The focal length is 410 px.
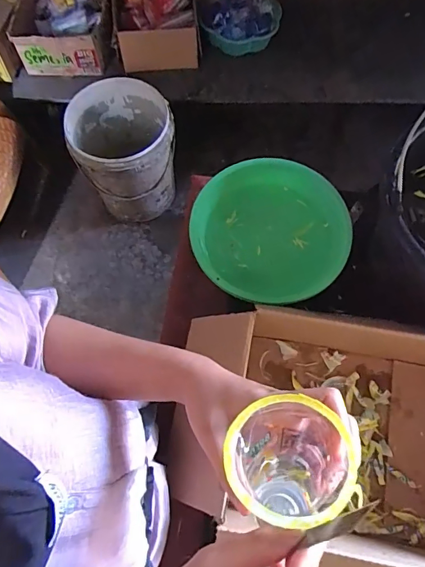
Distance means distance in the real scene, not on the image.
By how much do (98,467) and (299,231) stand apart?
474 mm

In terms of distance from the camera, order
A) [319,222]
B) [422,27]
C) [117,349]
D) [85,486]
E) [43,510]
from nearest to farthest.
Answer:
[43,510], [85,486], [117,349], [319,222], [422,27]

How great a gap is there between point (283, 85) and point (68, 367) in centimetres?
128.8

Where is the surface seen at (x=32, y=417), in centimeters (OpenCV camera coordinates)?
(-10.8, 8.0, 24.7)

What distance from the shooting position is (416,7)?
1.190 m

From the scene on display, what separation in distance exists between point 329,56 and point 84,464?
4.694 feet

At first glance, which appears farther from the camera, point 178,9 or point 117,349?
point 178,9

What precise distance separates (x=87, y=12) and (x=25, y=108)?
1.159 ft

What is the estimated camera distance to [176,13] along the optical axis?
129.0cm

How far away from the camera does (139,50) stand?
51.54 inches

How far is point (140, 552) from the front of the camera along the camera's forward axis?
1.163ft

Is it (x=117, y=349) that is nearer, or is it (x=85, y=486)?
(x=85, y=486)

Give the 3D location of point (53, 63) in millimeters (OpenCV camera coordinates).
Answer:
(-484, -666, 1250)

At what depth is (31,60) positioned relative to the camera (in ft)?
4.087

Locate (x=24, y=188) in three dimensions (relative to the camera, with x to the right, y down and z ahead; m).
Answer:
(-0.643, -0.323, 1.408)

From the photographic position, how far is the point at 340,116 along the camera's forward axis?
4.583 ft

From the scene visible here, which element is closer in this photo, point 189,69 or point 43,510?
point 43,510

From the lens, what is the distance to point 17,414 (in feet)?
0.785

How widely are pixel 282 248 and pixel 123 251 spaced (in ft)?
2.965

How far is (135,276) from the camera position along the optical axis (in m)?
1.415

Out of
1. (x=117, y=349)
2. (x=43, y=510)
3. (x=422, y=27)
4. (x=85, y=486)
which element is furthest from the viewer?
(x=422, y=27)

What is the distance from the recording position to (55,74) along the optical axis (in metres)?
1.288

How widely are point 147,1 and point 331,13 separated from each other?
56.5cm
